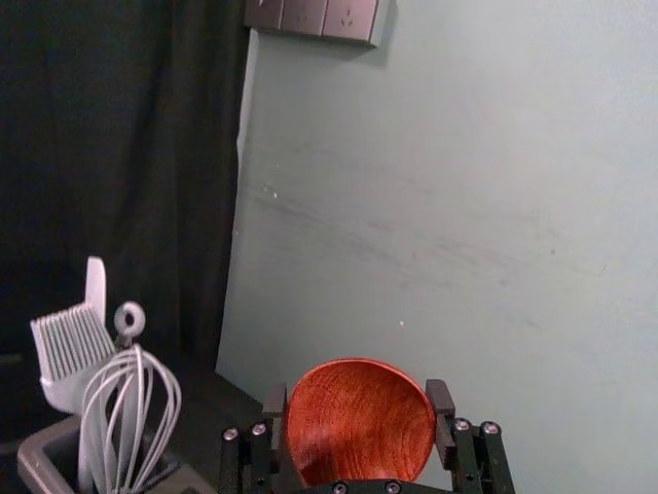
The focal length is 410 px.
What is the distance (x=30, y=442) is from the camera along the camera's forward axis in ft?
0.747

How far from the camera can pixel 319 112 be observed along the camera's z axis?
2.396 feet

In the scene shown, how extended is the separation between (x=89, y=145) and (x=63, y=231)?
0.162m

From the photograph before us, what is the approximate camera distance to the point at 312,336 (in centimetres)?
83.2

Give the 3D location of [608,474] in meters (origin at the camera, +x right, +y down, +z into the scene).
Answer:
(0.413, 0.336, 0.594)

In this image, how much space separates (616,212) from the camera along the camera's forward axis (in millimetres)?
531

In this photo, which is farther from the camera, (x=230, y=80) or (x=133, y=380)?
(x=230, y=80)

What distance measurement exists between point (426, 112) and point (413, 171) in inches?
3.64

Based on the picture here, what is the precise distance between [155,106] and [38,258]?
13.39 inches

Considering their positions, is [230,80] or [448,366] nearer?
[448,366]

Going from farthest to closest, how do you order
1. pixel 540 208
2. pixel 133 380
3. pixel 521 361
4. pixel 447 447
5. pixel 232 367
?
pixel 232 367 > pixel 521 361 > pixel 540 208 > pixel 133 380 > pixel 447 447

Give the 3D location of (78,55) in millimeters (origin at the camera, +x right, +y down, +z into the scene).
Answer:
(-387, -298, 620)

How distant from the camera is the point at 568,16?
0.518m

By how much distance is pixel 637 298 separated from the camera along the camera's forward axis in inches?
21.07

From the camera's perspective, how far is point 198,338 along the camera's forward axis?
3.003ft

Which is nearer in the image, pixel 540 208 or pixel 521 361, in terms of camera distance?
pixel 540 208

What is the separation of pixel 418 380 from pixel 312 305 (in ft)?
0.815

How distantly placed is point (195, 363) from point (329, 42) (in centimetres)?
56.8

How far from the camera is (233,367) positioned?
97.6 centimetres

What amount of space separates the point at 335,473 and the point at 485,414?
60.9cm

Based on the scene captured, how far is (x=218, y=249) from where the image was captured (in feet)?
2.811

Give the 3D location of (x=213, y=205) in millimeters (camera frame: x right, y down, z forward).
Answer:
(-236, -87, 829)

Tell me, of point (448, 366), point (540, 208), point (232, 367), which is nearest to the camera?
point (540, 208)
